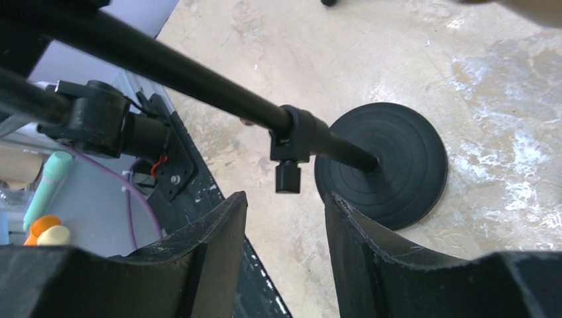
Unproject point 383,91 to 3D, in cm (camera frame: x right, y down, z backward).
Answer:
(9.1, -6.8, -27.0)

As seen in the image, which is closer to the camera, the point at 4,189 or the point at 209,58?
the point at 209,58

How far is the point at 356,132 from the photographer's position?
0.265 m

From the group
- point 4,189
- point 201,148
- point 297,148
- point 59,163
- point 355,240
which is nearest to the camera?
point 355,240

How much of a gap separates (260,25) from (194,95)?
333 millimetres

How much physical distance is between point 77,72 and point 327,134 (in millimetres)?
636

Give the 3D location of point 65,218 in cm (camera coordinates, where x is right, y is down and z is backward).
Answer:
(-47.5, 11.9, -61.3)

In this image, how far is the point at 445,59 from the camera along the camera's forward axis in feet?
0.798

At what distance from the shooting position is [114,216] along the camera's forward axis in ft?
1.630

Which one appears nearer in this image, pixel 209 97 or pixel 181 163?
pixel 209 97

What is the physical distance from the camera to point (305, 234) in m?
0.287

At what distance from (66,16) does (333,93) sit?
0.846 feet

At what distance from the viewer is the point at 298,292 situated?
11.01 inches

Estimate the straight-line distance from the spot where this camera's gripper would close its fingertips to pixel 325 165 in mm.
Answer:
135

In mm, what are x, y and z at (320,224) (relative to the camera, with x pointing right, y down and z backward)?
(33, 60, -281)

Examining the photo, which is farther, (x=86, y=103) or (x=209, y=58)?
(x=209, y=58)

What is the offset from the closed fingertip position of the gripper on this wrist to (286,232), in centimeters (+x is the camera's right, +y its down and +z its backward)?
(0.2, 4.6, -15.2)

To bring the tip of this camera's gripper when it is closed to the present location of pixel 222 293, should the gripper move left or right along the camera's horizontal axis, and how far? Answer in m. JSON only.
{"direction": "left", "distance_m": 0.020}

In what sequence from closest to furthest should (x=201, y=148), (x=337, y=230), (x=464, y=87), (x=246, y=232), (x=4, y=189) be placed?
(x=337, y=230)
(x=464, y=87)
(x=246, y=232)
(x=201, y=148)
(x=4, y=189)

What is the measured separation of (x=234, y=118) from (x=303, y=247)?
193mm

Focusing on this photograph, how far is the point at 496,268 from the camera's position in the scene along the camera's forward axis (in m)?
0.032

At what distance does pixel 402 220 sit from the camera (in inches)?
8.85

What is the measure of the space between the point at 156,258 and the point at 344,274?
0.207 feet

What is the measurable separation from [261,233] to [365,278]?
0.255 meters

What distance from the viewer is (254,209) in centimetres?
33.2

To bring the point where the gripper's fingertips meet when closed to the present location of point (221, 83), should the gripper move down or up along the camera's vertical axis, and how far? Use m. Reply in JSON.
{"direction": "up", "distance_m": 0.054}

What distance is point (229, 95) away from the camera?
106 millimetres
